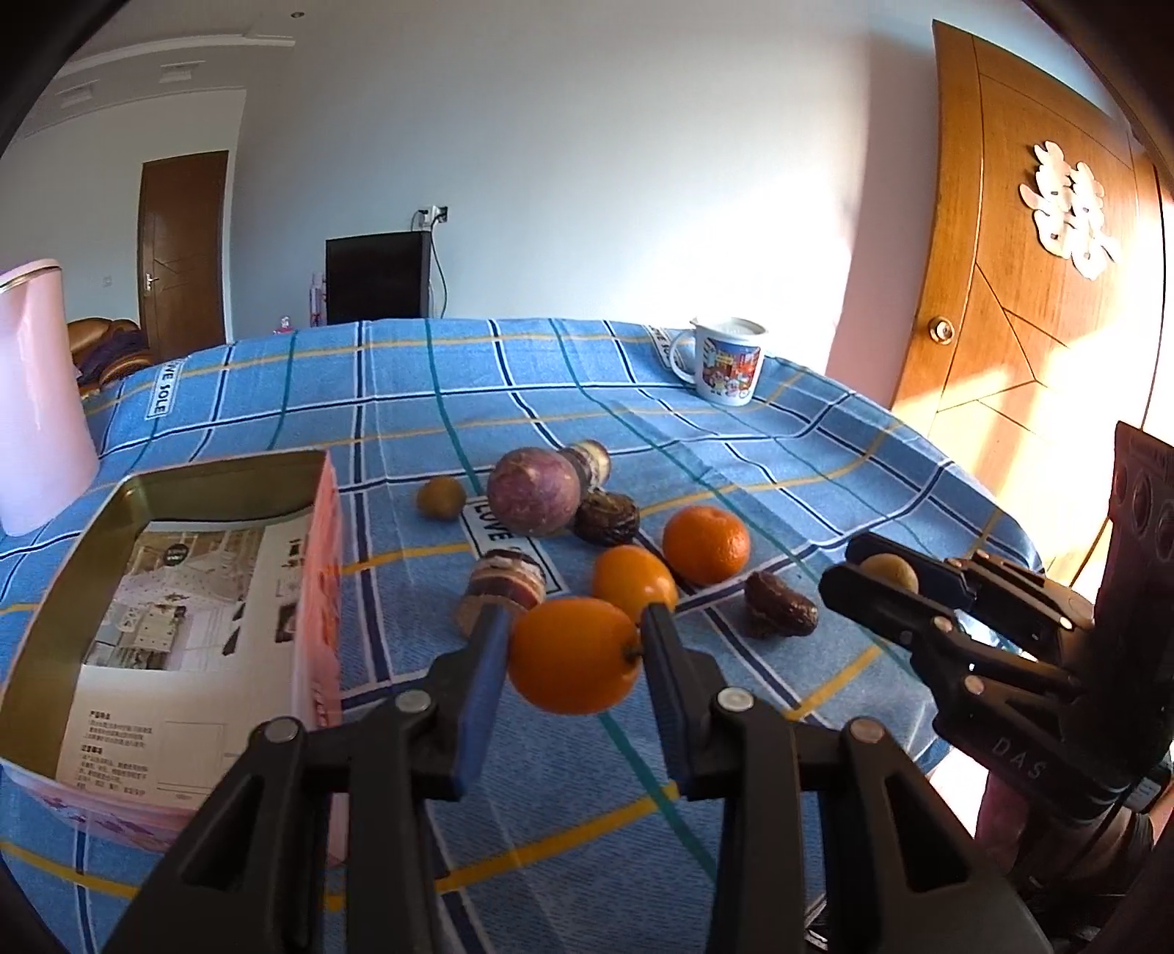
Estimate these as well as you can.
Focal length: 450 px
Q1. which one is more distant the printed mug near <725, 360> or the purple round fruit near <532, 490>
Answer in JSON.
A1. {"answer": "printed mug"}

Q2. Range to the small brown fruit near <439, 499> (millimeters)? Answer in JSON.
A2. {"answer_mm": 245}

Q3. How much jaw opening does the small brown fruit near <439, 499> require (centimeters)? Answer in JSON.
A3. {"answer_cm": 2.9}

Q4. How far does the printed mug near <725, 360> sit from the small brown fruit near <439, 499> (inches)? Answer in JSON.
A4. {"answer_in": 15.1}

